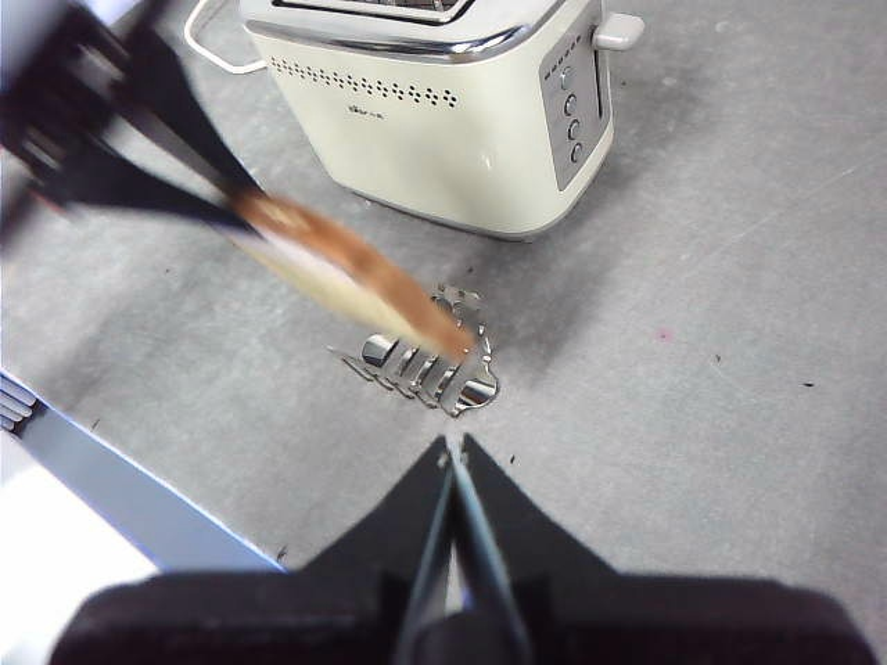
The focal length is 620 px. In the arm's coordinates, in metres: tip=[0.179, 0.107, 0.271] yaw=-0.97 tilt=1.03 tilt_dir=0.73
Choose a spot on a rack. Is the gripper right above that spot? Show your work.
Rack: pixel (422, 367)
Going straight down, the gripper lands: below the picture
Gap right in the picture ≈ -0.079 m
Gap up in the picture ≈ 0.202 m
Picture right, in the arm's axes = (cos(yaw), sin(yaw)) = (cos(-0.97), sin(-0.97)) = (0.565, -0.825)
Picture up, in the arm's axes = (-sin(yaw), cos(yaw)) = (0.825, 0.565)
Move = gap right × picture right + gap up × picture up = -0.079 × (0.565, -0.825) + 0.202 × (0.825, 0.565) = (0.122, 0.179) m
New position = tip + move = (0.179, 0.107) + (0.122, 0.179) = (0.301, 0.286) m
Distance to move = √(0.122² + 0.179²) = 0.217 m
Lined up (within 0.02 m)? 0.217 ≥ 0.02, so no
